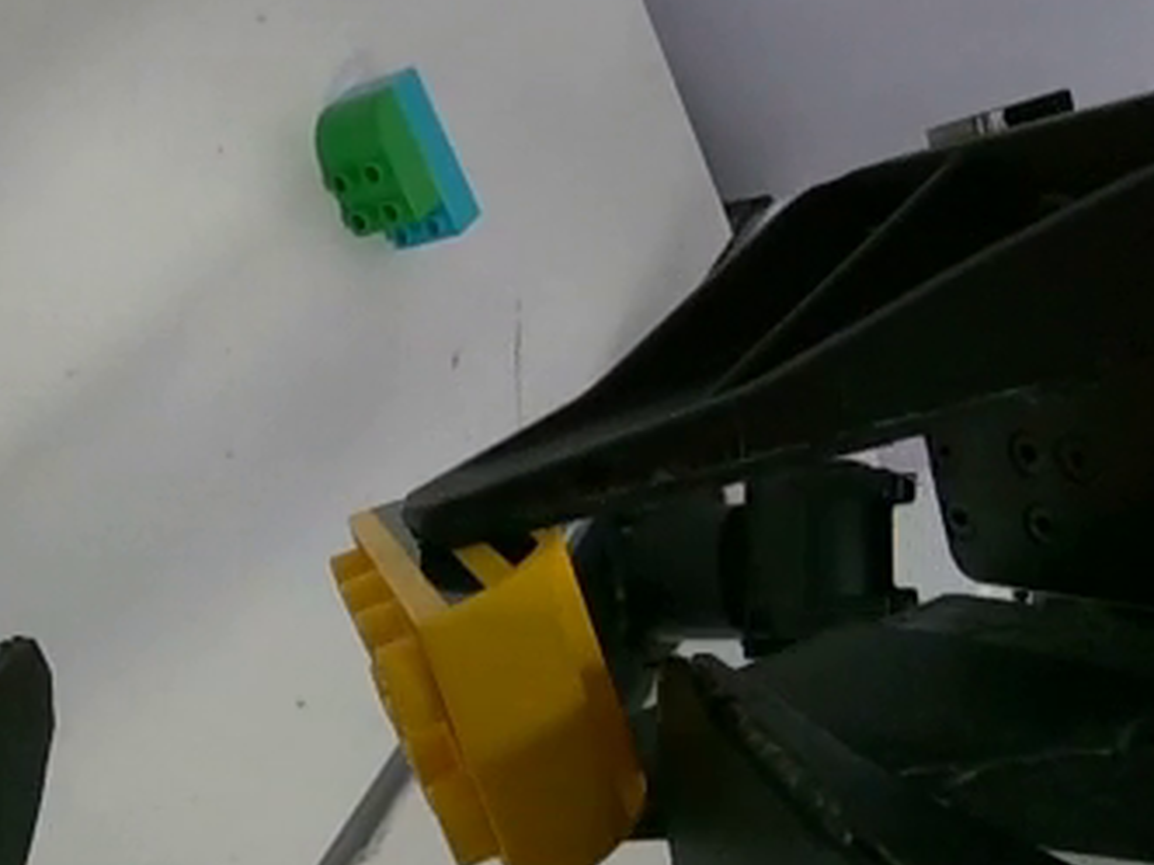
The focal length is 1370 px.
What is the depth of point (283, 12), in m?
0.51
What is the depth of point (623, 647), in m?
0.63
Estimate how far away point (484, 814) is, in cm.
13.6
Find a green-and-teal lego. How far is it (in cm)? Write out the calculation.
Pixel: (394, 178)
Edges: (355, 89), (425, 244)
Size in the image = √((425 − 355)² + (244 − 89)²) = 170 px
Actual size ≈ 6.4 cm
Distance from the camera = focal length × actual size / size in the image = 1370 × 6.4 / 170 = 51.6 cm
